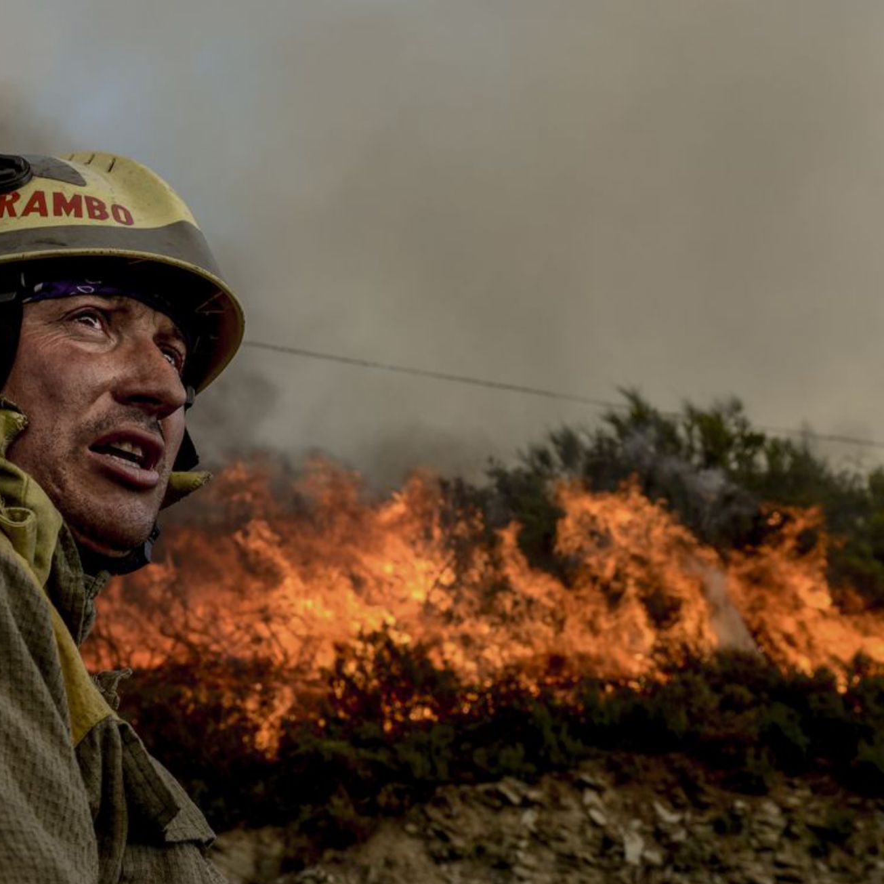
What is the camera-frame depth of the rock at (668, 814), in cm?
898.4
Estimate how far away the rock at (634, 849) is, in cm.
862.5
